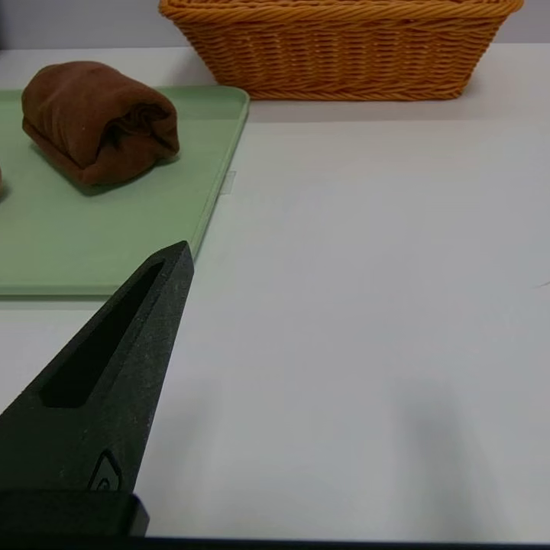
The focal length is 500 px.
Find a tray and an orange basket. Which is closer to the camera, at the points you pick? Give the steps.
Tray: pixel (74, 244), depth ≈ 29.6 cm
Orange basket: pixel (341, 46), depth ≈ 40.1 cm
Comparison: 29.6 < 40.1
Closer to the camera: tray
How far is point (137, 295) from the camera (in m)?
0.097
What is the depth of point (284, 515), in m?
0.177
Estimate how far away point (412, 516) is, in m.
0.176
